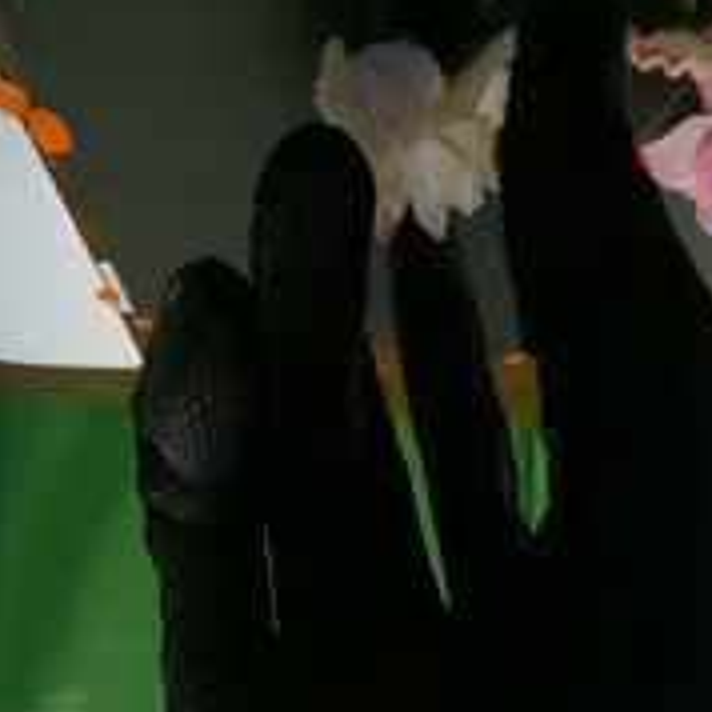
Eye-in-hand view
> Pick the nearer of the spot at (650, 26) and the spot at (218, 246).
the spot at (650, 26)
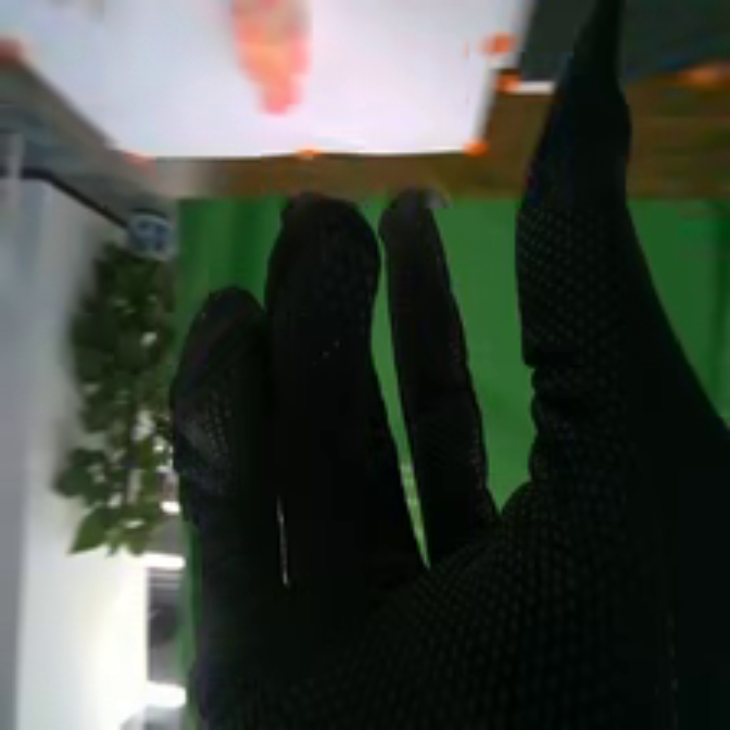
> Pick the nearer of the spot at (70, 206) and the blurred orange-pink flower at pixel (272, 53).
the blurred orange-pink flower at pixel (272, 53)
